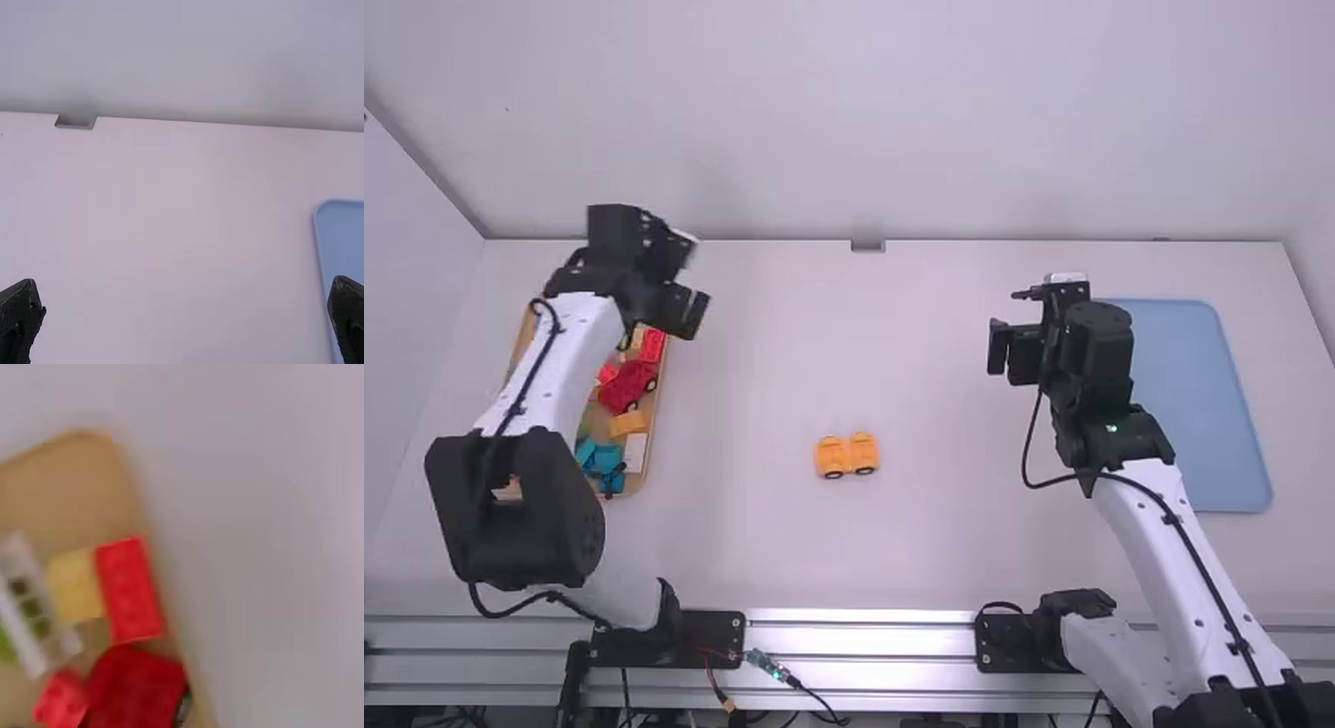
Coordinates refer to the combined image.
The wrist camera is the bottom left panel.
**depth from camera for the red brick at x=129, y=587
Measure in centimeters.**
The camera is 27.2cm from the red brick at x=129, y=587.

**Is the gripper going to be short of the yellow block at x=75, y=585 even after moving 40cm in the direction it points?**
no

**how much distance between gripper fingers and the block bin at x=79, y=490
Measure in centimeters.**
Roughly 22.5cm.

